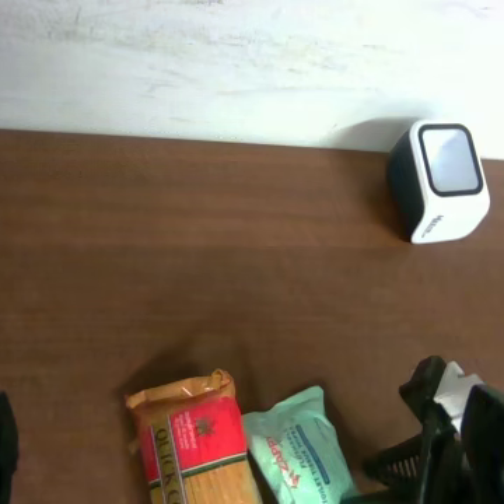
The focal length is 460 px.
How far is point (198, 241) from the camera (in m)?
0.479
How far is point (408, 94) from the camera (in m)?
0.528
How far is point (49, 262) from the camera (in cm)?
43.4
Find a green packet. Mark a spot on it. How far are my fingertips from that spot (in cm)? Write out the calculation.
Where the fingertips would meet: at (238, 414), depth ≈ 9.5 cm
Green packet: at (291, 434), depth ≈ 36.5 cm
Forward = object depth − fingertip depth = 36.5 − 9.5 = 27.0 cm
Right of the fingertips ≈ 4.0 cm
Down from the fingertips ≈ 11.2 cm
Distance = √(forward² + right² + down²) = √(27.0² + 4.0² + 11.2²) = 29.5 cm
